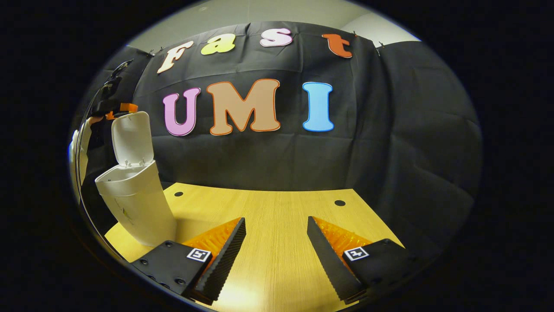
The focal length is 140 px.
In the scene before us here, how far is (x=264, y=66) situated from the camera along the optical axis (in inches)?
21.87

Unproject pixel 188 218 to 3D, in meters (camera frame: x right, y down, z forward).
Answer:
(-0.353, 0.225, 0.474)

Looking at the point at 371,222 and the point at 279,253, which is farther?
the point at 371,222

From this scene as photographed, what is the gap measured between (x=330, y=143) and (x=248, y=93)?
1.661 ft

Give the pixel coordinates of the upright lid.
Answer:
[132,138]

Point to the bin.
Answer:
(134,203)

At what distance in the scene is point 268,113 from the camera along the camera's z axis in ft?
2.098

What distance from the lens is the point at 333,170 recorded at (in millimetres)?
737

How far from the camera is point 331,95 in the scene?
60.2 centimetres

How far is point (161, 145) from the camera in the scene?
2.234 ft

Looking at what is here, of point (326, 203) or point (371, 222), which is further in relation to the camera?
point (326, 203)

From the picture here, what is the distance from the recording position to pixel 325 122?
65.2 cm

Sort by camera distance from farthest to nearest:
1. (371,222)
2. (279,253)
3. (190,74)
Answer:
(190,74), (371,222), (279,253)

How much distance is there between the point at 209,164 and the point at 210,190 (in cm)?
16.5

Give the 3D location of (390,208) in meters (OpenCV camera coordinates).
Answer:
(0.750, 0.286, 0.659)

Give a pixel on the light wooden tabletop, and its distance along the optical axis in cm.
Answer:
(277, 208), 59.9 cm

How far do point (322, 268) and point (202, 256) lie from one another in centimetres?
37.0

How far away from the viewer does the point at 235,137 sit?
0.680 m

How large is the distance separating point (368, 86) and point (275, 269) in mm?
1052

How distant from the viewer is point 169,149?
69.2cm
